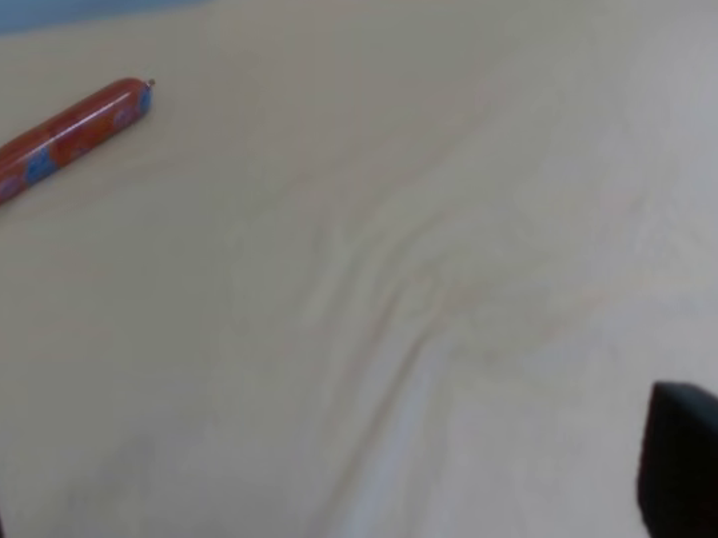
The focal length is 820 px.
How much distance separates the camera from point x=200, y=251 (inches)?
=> The camera sees point x=200, y=251 at a depth of 19.4 in.
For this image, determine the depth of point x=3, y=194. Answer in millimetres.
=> The distance between the lens and point x=3, y=194 is 533 mm.
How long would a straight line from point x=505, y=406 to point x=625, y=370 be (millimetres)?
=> distance from point x=505, y=406 to point x=625, y=370 is roughly 63 mm
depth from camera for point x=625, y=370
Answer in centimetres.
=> From where the picture was taken, point x=625, y=370 is about 40.7 cm away.
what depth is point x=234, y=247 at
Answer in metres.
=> Relative to the camera, point x=234, y=247 sits at a depth of 0.492 m.
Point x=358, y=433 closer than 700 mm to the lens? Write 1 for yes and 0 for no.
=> 1
